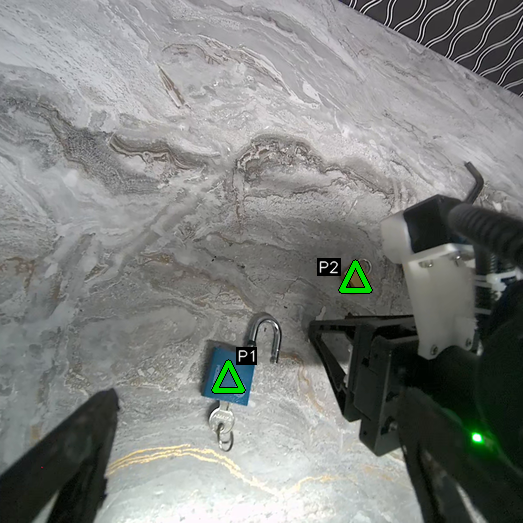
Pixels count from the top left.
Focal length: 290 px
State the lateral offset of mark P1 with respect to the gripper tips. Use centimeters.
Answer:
left 2.2 cm
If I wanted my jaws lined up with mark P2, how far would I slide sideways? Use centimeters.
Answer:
right 10.5 cm
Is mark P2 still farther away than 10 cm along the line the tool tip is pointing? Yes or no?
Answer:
yes
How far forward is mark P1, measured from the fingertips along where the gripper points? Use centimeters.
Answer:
10.1 cm
